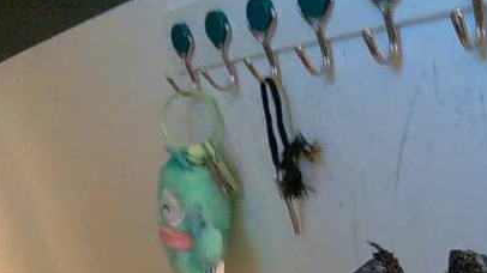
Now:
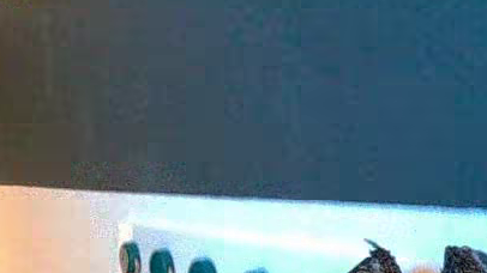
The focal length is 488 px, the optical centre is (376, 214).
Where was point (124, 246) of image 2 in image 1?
[174, 30]
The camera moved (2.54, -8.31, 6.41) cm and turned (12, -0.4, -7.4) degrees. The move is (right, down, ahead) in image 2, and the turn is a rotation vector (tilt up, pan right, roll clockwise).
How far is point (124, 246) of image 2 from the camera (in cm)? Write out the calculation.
In image 1: (174, 30)
Lens distortion: small
With the camera's turn undone = (174, 30) rotated by (-12, 0.4, 7.4) degrees = (207, 117)
Disparity in y = 117 − 246 = -129 px
Pixels from centre = 117 − 214 = -97 px
Depth = (focal length × move down − pixels from centre × move ahead) / disparity = (488 × (-8.31) − (-97) × 6.41) / (-129) = (-4055.28 − (-621.77)) / (-129) = -3433.51 / (-129) = 26.6 cm
